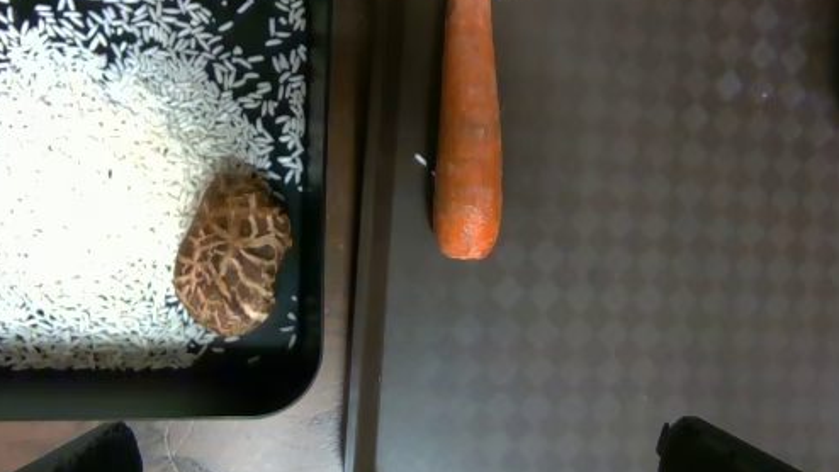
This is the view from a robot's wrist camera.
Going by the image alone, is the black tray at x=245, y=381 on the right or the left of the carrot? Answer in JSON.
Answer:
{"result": "left"}
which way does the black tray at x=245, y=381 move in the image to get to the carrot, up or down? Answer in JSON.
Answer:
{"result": "up"}
